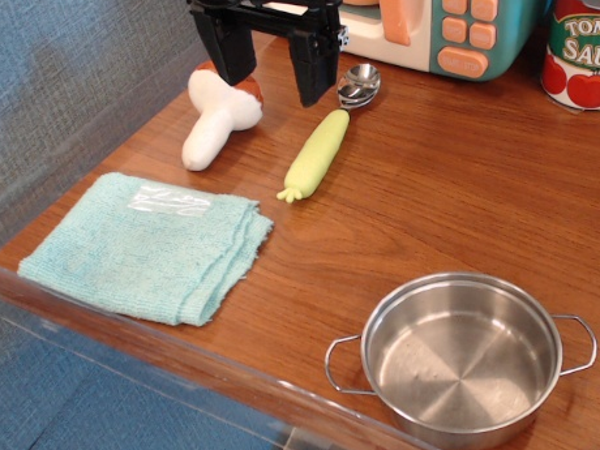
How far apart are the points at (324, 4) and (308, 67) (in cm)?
3.8
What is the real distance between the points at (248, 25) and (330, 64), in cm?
5.0
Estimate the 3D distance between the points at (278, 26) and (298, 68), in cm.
2.5
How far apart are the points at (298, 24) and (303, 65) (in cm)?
2.2
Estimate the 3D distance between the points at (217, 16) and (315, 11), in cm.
6.2
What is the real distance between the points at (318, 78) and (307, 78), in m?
0.007
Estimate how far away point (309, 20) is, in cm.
41.3
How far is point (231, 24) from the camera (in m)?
0.445
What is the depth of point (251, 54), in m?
0.478
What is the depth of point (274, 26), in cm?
43.0
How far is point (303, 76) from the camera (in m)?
0.433
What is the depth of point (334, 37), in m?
0.414
